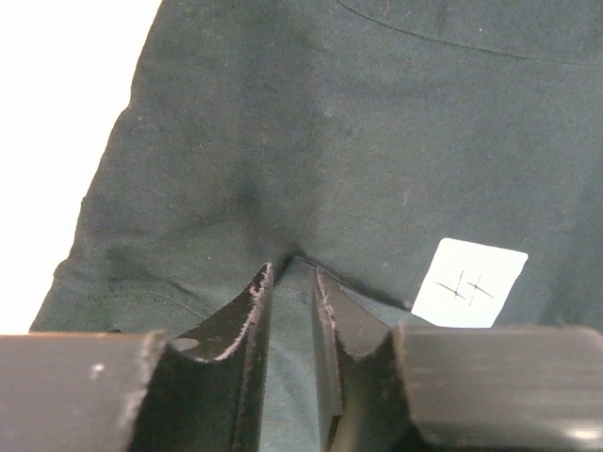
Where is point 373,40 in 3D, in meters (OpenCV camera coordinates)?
(0.026, -0.069, 0.135)

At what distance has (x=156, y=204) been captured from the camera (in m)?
0.146

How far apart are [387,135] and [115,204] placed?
0.362 feet

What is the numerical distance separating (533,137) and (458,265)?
0.066m

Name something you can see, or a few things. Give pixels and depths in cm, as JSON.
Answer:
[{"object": "label", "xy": [468, 282], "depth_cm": 18.6}]

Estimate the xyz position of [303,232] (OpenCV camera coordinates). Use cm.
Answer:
(0.1, 0.2, 16.2)

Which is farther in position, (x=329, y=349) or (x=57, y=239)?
(x=57, y=239)

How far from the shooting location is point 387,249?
0.171 m

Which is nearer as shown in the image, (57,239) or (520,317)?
(57,239)

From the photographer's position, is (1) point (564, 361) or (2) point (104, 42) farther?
(2) point (104, 42)

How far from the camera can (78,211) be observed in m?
0.144

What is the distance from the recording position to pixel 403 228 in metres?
0.168

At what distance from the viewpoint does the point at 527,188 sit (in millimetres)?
169

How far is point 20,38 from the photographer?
12.0 cm

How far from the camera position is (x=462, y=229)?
0.173 m

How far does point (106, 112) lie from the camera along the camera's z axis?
0.436 ft

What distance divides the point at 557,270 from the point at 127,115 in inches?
8.45

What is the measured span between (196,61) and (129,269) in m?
0.085
